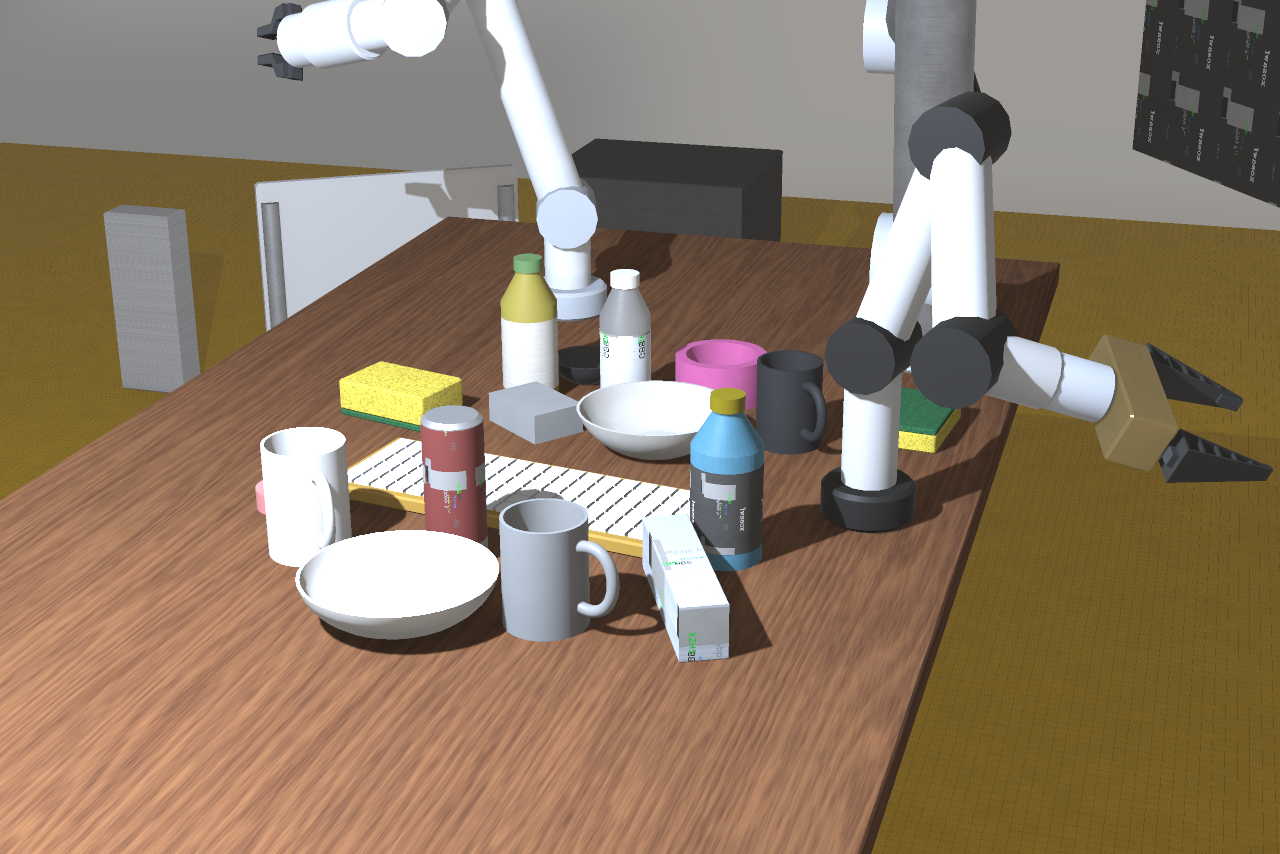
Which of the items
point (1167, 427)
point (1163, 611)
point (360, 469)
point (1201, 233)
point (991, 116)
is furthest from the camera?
point (1201, 233)

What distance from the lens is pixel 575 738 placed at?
4.358 ft

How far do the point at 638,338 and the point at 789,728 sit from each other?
658 mm

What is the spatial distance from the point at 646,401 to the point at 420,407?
231mm

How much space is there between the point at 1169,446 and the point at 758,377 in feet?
1.630

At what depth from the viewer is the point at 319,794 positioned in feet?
4.136

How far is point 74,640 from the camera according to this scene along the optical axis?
4.829ft

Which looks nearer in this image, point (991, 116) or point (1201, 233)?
point (991, 116)

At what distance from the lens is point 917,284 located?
5.181ft

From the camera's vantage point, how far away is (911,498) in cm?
166.4

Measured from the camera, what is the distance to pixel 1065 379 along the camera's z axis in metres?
1.442

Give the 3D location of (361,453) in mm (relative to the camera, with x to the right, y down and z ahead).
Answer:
(-277, 26, 1842)

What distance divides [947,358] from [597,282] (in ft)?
2.975

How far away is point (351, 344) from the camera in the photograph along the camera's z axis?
2.160m

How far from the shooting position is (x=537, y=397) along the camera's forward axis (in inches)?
74.88

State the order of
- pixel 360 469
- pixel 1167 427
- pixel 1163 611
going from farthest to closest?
pixel 1163 611, pixel 360 469, pixel 1167 427

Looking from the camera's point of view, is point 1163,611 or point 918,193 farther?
point 1163,611

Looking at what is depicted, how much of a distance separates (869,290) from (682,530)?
0.268m

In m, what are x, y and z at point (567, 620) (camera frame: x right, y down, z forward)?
(-0.057, 0.153, 1.466)

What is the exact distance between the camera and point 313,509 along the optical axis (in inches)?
62.17

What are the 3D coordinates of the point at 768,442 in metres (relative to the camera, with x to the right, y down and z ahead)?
(0.128, 0.015, 1.839)

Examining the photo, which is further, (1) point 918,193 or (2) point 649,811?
(1) point 918,193

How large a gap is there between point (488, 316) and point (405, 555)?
0.736 meters
